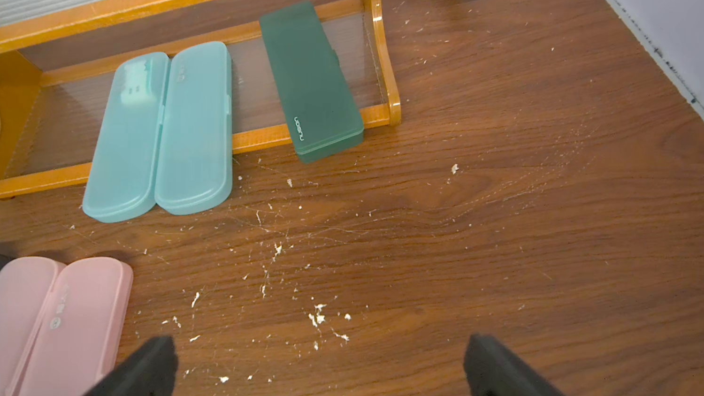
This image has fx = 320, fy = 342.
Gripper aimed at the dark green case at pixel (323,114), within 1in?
Yes
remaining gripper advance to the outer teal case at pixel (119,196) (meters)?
0.22m or so.
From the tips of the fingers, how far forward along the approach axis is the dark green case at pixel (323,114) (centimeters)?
Approximately 25cm.
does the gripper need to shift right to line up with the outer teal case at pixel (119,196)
No
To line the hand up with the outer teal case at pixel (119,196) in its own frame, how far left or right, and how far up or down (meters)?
It's 0.20m left and 0.08m down in the gripper's frame.
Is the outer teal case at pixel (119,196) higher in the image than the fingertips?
Yes.
